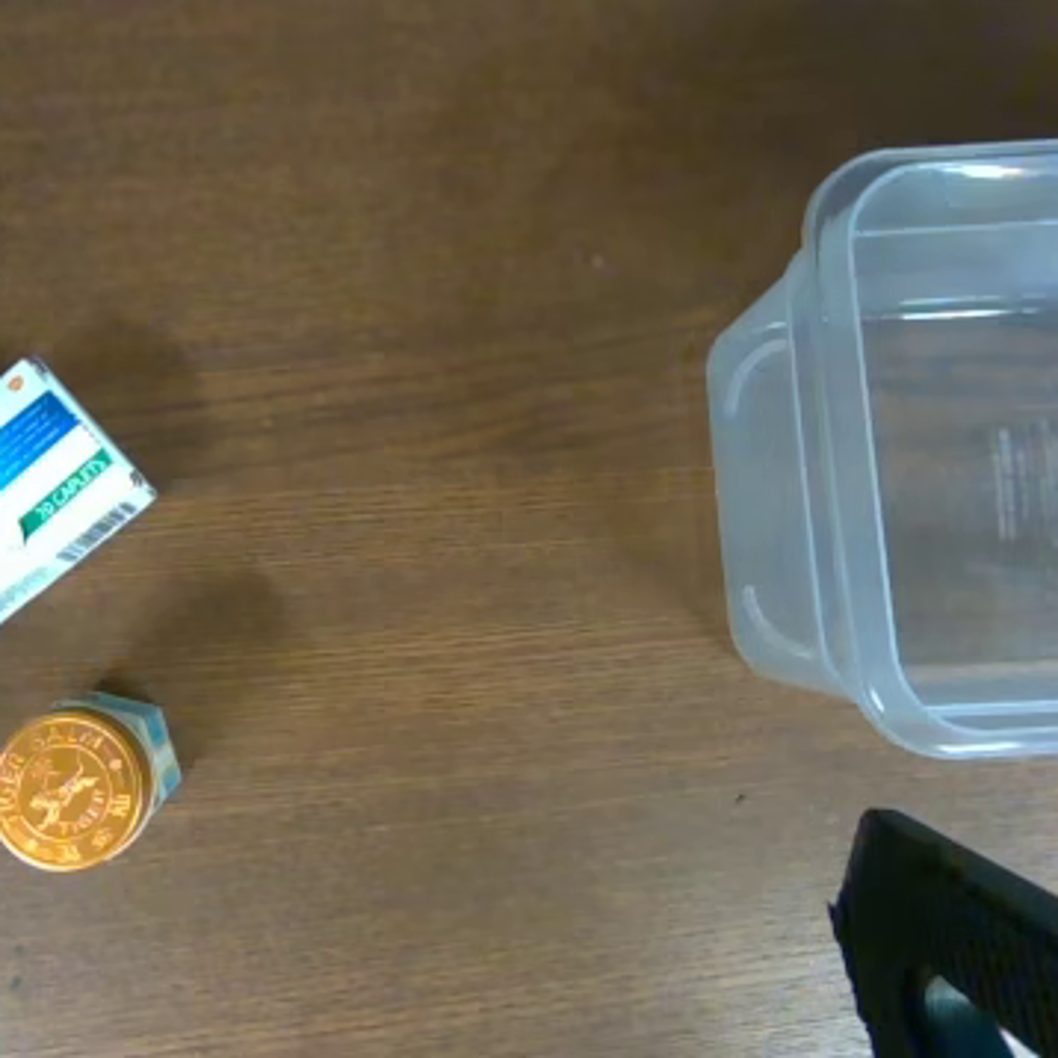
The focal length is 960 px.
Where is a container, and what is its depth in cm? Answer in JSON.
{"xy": [1024, 468], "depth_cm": 30.6}
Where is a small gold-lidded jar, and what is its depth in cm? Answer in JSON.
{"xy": [84, 775], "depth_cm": 23.4}
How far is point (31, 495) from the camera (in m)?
0.26
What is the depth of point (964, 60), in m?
0.32
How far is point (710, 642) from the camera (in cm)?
29.7
